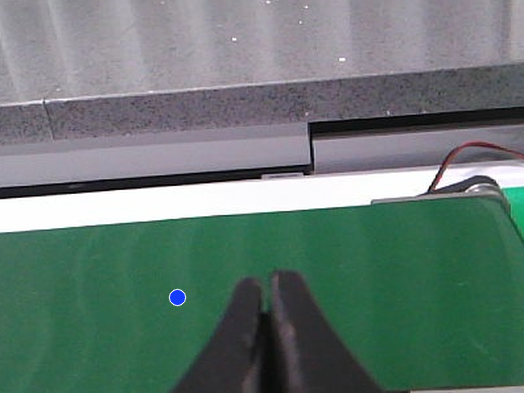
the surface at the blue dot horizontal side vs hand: Left
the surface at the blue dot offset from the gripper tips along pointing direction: 18.6 cm
